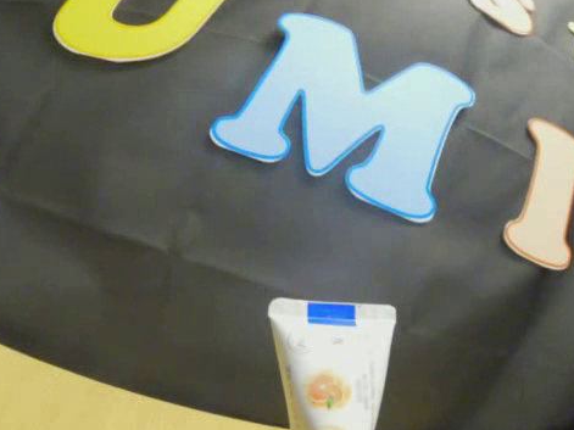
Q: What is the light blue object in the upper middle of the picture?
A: It is a cut-out letter M with a darker blue outline.
Q: Okay, the surface at column 536, row 406 versus the white toothpaste tube near column 333, row 386: which one's closer to the camera?
A: The white toothpaste tube near column 333, row 386.
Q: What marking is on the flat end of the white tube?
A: A solid blue rectangle is on the flat end of the tube.
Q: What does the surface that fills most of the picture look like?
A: It is a dark, slightly creased sheet with a curved edge.
